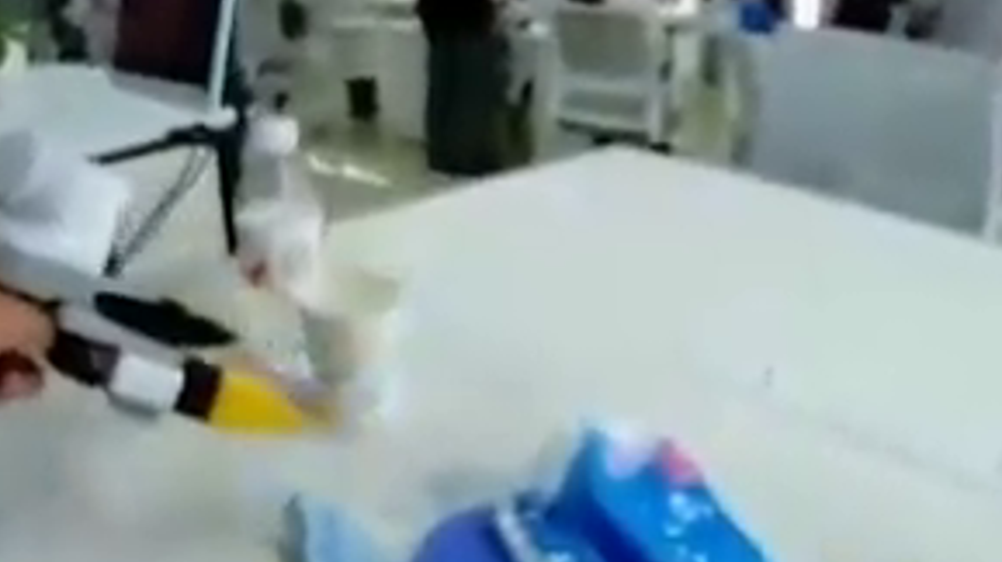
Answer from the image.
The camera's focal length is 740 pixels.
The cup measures 5.7cm across.
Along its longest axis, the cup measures 10.6cm.
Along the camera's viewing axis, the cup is 43.2cm out.
